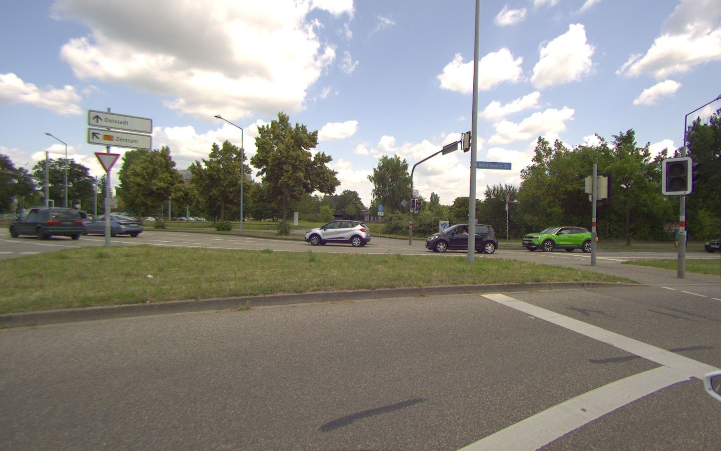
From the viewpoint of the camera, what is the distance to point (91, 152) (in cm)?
1304

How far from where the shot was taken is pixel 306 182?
34.9 meters

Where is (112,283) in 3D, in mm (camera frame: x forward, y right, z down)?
(5948, -4031, 858)

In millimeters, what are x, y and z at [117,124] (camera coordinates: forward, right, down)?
(13668, -9090, -3691)

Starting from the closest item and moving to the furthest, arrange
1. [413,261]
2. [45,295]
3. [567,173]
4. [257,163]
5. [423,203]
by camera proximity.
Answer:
[45,295], [413,261], [567,173], [257,163], [423,203]

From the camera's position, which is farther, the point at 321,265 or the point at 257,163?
the point at 257,163

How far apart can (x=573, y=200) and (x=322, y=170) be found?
22.2 meters

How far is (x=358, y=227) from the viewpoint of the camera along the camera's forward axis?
2211cm

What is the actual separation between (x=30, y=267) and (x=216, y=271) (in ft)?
12.9

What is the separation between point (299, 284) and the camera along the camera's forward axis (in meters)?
6.48

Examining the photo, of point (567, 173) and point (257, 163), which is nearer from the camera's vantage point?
point (567, 173)

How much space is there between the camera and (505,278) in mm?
8021

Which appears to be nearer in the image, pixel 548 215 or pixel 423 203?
pixel 548 215

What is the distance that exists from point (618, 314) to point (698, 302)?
7.43ft

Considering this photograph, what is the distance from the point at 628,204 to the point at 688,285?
29259mm

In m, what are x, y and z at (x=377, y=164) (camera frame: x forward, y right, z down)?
(57.68, 2.28, -9.50)

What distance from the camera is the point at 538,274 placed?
27.3 ft

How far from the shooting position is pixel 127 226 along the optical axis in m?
23.8

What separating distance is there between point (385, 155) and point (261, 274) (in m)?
52.6

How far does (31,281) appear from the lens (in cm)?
607

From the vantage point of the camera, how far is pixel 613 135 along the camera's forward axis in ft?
85.3

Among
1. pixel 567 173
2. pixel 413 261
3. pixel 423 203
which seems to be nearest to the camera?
pixel 413 261

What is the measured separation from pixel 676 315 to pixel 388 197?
53.0 metres
